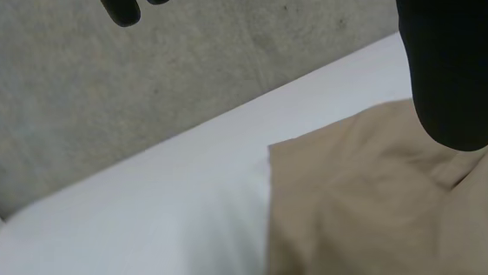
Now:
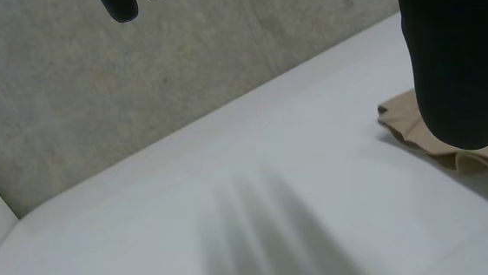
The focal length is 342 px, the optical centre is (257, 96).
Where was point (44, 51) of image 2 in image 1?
[37, 57]
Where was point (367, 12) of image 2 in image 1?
[358, 35]
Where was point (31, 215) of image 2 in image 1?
[16, 217]
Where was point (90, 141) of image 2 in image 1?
[79, 147]
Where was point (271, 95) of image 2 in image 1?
[260, 113]
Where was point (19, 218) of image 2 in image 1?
[4, 220]
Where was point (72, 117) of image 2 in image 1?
[62, 123]
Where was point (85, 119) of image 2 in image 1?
[75, 125]
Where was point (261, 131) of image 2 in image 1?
[249, 153]
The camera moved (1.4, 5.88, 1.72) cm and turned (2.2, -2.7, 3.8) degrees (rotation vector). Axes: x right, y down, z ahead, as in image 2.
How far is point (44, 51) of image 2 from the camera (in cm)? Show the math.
Same point in image 1: (37, 57)
Lens distortion: small
Corrected for the turn = (37, 57) rotated by (-2.2, 2.7, -3.8) degrees = (58, 85)
Parallax in y = 85 - 51 = 34 px
Pixels from centre = 85 - 96 = -11 px
Depth = (focal length × move down - pixels from centre × move ahead) / parallax = (342 × 5.88 - (-11) × 1.72) / 34 = (2010.96 - (-18.92)) / 34 = 2029.88 / 34 = 59.7 cm
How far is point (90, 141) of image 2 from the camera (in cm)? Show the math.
Same point in image 1: (79, 147)
Lens distortion: small
Corrected for the turn = (79, 147) rotated by (-2.2, 2.7, -3.8) degrees = (102, 170)
Parallax in y = 170 - 141 = 29 px
Pixels from centre = 170 - 96 = 74 px
Depth = (focal length × move down - pixels from centre × move ahead) / parallax = (342 × 5.88 - 74 × 1.72) / 29 = (2010.96 - 127.28) / 29 = 1883.68 / 29 = 65.0 cm
